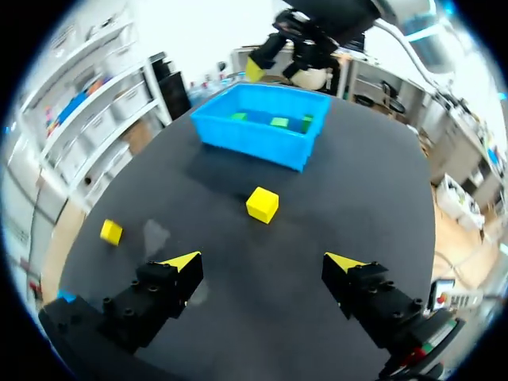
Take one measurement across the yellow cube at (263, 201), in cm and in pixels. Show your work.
Real span: about 4.0 cm
Opposite edges: (255, 218), (269, 190)
Apparent span = sqrt((269 - 255)^2 + (218 - 190)^2) = 31 px
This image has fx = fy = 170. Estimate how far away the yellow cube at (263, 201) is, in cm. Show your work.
Distance from the camera = focal length * real span / apparent span = 170 * 4.0 / 31 = 21.9 cm
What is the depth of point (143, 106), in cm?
102.9
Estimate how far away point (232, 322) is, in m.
0.150
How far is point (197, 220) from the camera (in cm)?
23.0
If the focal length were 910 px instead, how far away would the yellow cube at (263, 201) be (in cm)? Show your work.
Distance from the camera = focal length * real span / apparent span = 910 * 4.0 / 31 = 117.4 cm
